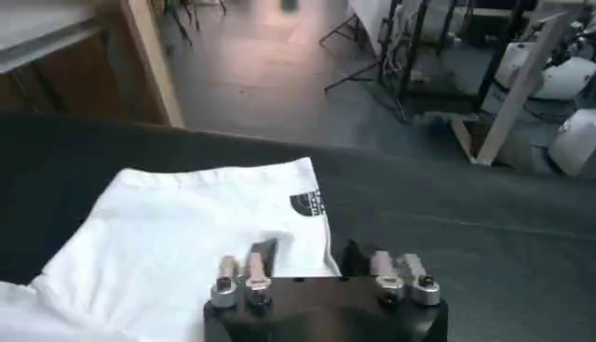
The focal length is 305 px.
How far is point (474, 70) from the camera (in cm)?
232.9
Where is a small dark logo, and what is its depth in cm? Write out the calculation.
Position in the image: (306, 203)
Endpoints: (292, 208), (323, 201)
Size in pixels = sqrt((323 - 292)**2 + (208 - 201)**2) = 32 px
Real size ~ 2.4 cm
Depth = focal length * real size / size in pixels = 305 * 2.4 / 32 = 22.9 cm
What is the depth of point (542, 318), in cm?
17.7
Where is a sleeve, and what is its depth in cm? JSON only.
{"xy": [205, 223], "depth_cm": 21.9}
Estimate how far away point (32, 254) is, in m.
0.20
